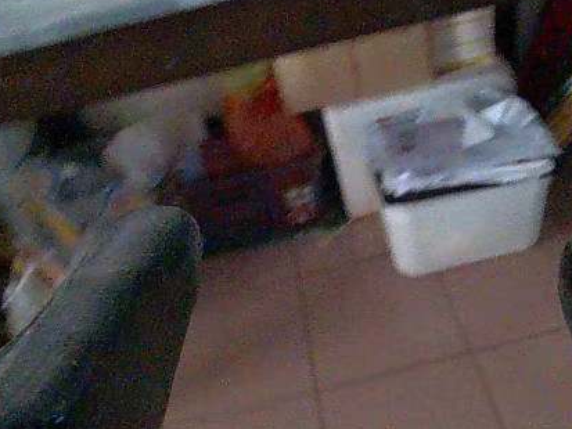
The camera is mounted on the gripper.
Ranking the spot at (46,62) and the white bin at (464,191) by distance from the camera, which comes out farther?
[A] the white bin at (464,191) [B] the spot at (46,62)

[A]

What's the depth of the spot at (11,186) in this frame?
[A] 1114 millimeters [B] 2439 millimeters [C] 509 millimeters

[A]

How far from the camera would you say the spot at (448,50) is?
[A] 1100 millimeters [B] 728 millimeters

[A]

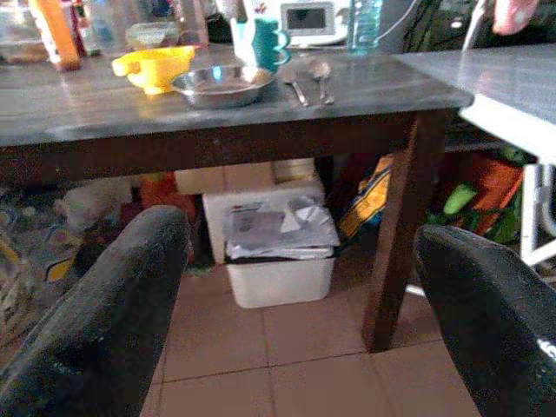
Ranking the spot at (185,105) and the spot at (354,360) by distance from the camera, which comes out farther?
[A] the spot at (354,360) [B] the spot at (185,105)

[A]

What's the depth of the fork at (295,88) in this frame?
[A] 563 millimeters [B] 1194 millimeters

[A]

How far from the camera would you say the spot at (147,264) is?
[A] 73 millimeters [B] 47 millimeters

[A]

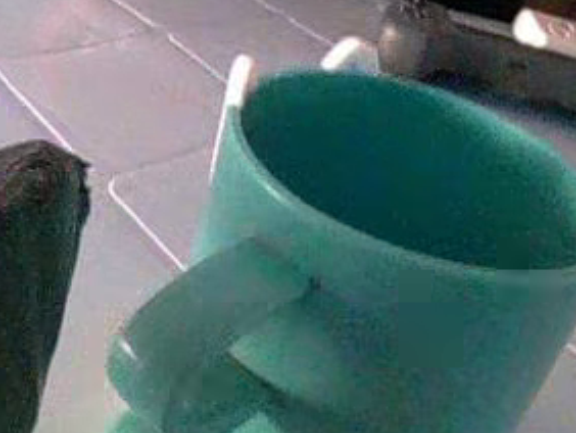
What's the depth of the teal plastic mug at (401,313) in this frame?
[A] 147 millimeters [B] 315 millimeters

[A]

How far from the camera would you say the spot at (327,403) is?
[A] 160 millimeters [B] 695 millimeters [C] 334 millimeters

[A]

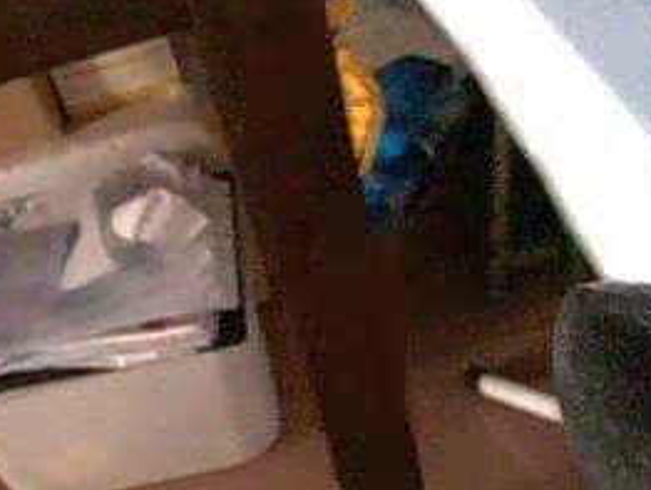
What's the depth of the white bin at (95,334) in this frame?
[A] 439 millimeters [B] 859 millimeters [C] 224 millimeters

[B]

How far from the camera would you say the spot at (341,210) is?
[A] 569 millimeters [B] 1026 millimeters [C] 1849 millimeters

[A]

